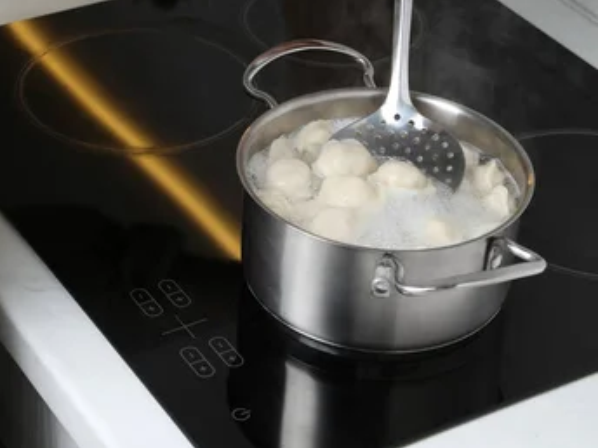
Tell me the distance from the viewpoint to the slotted spoon at column 397, row 106. Measure in metres. 1.62 m.
At what distance from the camera does the stainless steel saucepan at column 376, row 275 appear, in metres? 1.46 m.
Along the viewing direction, how far away is the spot at pixel column 317, row 198, in metres? 1.53 m.
